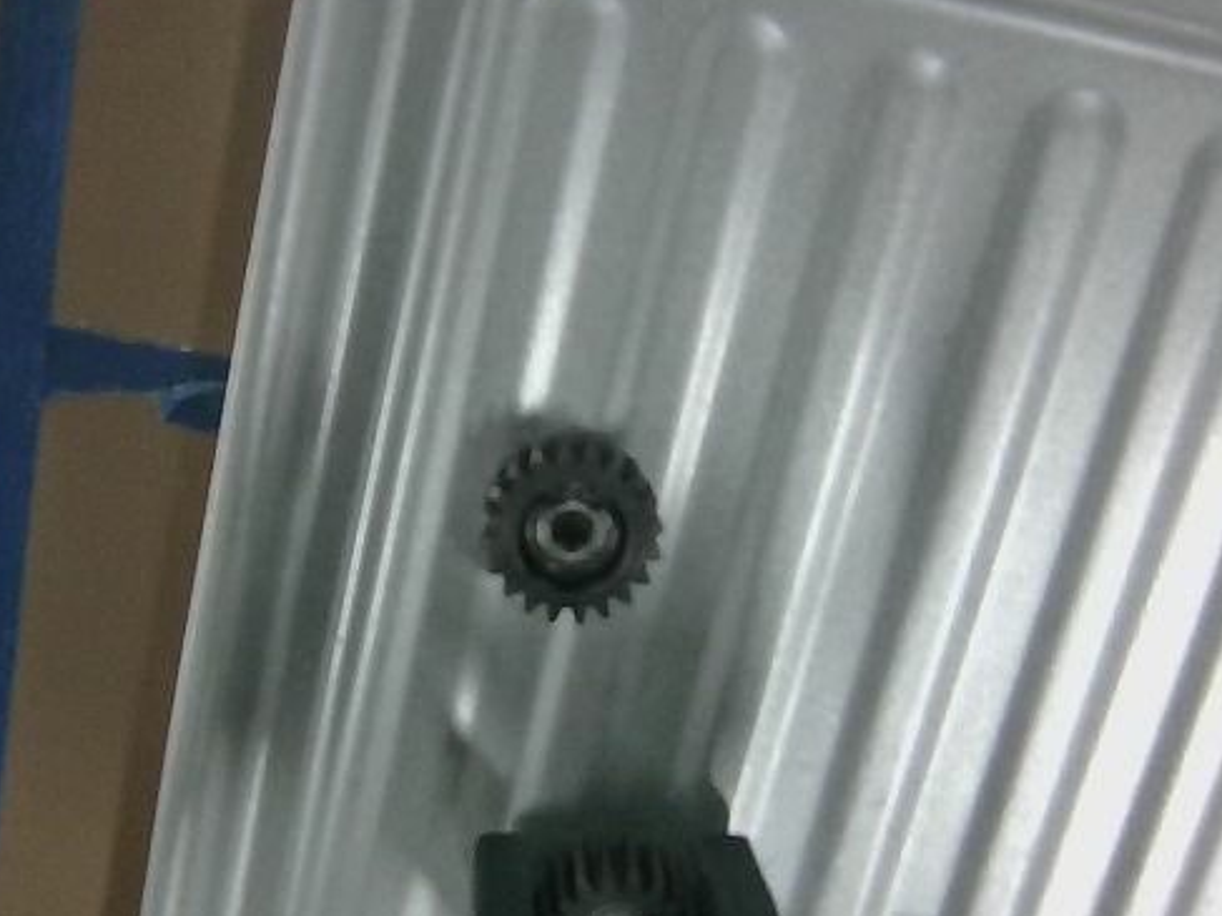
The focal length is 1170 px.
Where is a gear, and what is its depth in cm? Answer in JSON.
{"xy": [568, 538], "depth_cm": 13.9}
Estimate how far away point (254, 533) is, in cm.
15.0
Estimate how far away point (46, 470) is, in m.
0.15
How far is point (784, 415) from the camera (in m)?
0.15
